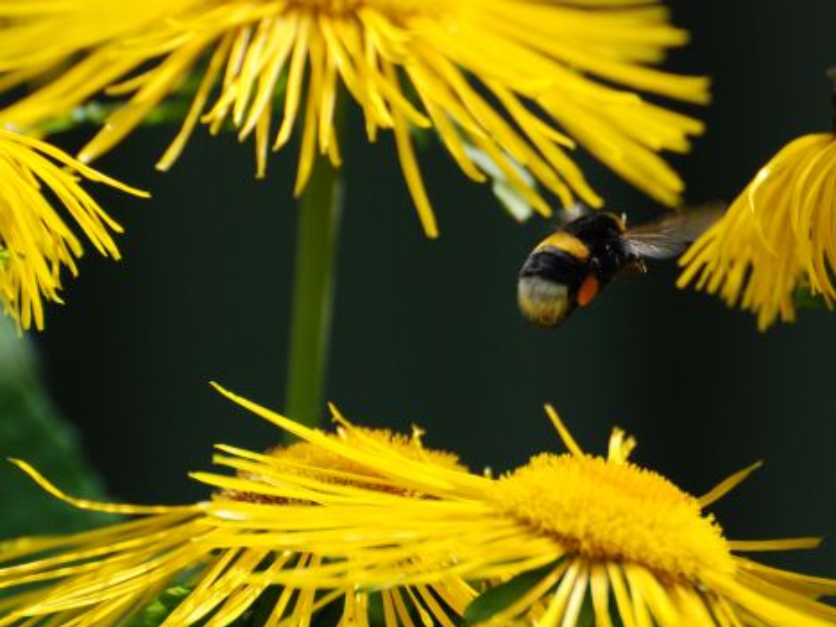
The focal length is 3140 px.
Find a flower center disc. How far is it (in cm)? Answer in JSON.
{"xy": [614, 515], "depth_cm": 38.9}
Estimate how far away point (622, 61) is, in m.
0.51
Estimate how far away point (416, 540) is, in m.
0.38
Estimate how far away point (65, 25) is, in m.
0.48
